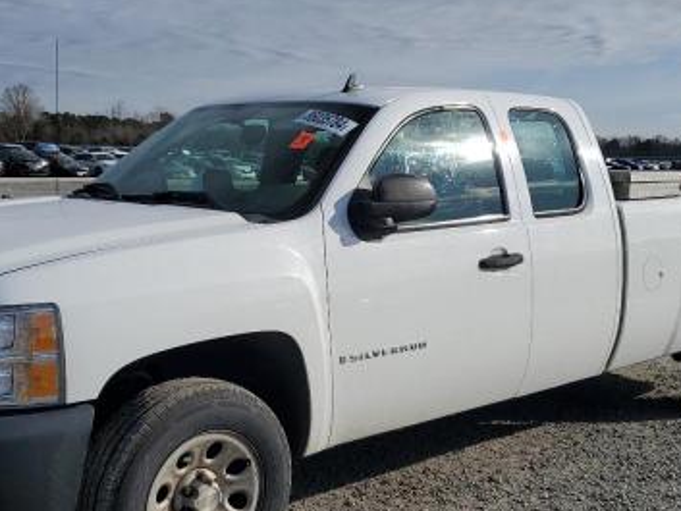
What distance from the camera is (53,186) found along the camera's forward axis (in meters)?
39.6

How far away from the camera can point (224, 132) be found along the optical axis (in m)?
4.79

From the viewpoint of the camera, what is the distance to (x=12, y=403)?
317 cm

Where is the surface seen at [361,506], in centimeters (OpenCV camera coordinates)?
(10, 115, 468)

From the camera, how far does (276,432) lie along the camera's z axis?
3781 mm

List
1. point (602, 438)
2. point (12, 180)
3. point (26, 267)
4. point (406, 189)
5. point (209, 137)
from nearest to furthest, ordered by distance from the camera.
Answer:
1. point (26, 267)
2. point (406, 189)
3. point (209, 137)
4. point (602, 438)
5. point (12, 180)

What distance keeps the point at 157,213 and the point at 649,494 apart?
270cm

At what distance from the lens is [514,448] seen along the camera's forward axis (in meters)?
5.61

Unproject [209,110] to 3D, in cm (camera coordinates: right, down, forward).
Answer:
(-65, -71, 517)

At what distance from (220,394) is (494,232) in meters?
1.62

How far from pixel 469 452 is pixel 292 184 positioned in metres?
2.06

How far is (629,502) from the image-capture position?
4.82m

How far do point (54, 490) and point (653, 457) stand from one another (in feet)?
11.4

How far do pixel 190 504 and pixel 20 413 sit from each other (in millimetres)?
737

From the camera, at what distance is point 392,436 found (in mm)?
5749

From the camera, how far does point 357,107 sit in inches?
178

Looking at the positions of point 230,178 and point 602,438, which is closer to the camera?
point 230,178

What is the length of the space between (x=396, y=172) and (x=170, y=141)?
4.22ft

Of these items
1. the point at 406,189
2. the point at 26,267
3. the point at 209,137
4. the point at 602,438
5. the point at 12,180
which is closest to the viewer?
the point at 26,267

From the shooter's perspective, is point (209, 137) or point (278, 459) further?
point (209, 137)

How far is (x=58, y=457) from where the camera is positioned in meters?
3.19

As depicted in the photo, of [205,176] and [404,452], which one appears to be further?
[404,452]

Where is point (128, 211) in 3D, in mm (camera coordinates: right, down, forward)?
(-850, -176, 4172)
